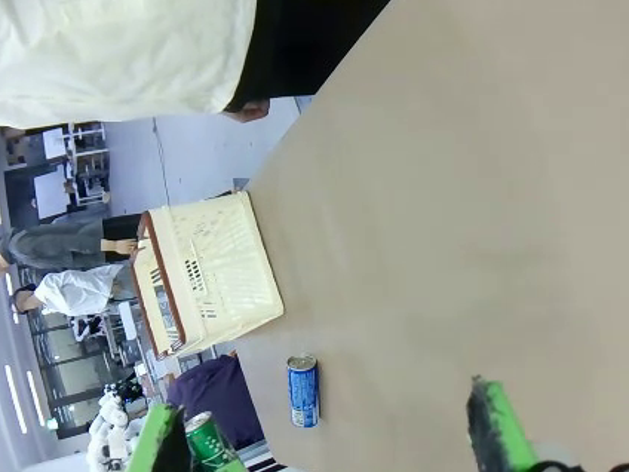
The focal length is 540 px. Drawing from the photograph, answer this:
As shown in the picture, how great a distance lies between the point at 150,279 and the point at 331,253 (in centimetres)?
64.8

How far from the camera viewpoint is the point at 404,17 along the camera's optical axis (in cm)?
55.4

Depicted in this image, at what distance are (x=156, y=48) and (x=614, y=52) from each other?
56.0 cm

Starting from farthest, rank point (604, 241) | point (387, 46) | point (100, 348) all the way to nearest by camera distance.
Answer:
point (100, 348) → point (387, 46) → point (604, 241)

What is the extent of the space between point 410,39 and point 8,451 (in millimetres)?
5960

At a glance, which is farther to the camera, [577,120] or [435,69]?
[435,69]

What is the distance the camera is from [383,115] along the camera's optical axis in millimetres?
623

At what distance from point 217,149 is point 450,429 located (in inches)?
143.02

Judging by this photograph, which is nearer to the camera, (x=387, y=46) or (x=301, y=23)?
(x=387, y=46)

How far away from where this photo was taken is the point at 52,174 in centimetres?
677.7

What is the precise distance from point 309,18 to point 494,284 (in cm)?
48.1

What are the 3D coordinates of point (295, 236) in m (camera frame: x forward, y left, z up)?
(0.893, 0.031, -0.001)

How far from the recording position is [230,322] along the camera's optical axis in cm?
95.5

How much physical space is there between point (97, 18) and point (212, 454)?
587 mm

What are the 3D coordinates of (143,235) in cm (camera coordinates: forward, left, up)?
(111.6, 37.1, 0.4)

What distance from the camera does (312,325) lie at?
909 mm

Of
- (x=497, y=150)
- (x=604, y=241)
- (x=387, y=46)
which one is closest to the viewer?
(x=604, y=241)

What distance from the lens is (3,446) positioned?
183.19 inches

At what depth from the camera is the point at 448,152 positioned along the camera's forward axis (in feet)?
1.770

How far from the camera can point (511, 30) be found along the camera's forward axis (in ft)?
1.419

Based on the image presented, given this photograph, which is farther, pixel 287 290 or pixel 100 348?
pixel 100 348

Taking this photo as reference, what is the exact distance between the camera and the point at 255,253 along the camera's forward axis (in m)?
1.011

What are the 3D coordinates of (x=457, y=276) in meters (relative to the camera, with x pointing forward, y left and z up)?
(0.566, -0.156, -0.044)
